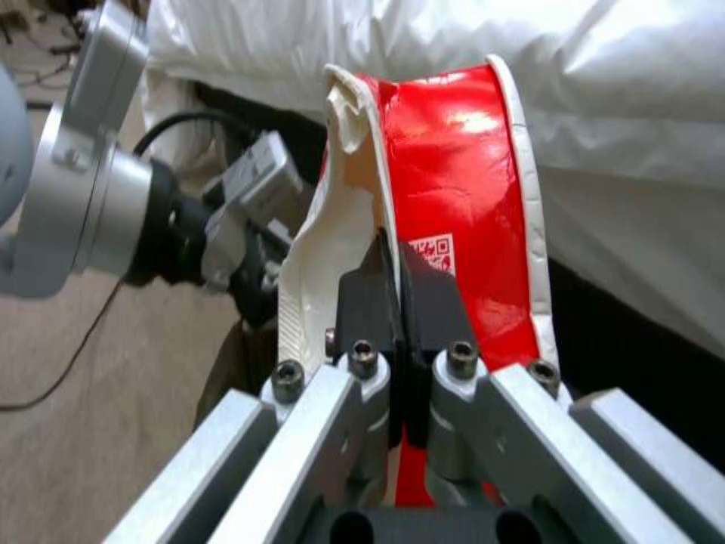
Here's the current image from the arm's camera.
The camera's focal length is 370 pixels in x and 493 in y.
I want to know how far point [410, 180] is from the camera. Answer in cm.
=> 15 cm.
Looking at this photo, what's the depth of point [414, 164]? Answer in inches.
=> 6 in.
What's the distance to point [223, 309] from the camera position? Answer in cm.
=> 83 cm.
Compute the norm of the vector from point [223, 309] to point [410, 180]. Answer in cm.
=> 77 cm.
